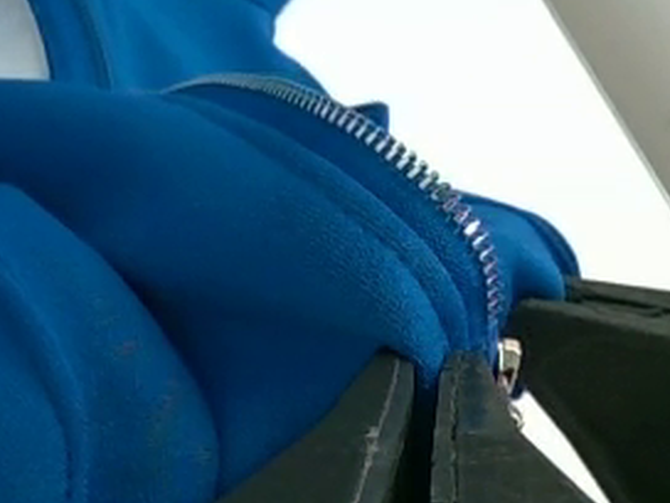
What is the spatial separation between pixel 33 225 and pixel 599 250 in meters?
0.482

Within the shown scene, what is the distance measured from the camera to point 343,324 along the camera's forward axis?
14.1 centimetres

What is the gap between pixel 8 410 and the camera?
0.143m

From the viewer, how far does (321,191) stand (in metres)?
0.146

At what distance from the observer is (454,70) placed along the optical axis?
593mm

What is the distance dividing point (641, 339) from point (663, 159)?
65.5 centimetres

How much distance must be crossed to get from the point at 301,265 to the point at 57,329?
0.038 metres

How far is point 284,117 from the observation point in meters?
0.154

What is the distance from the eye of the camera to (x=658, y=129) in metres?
0.783

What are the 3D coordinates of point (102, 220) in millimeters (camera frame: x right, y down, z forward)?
(-36, -5, 159)

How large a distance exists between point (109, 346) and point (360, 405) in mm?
52

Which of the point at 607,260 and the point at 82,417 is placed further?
the point at 607,260

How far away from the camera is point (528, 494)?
8.5cm

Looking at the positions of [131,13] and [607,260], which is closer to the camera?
[131,13]

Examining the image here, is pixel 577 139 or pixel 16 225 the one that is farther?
pixel 577 139

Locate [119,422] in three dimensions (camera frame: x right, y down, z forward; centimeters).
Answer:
(-3.1, 2.5, 14.7)

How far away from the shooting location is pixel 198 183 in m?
0.152
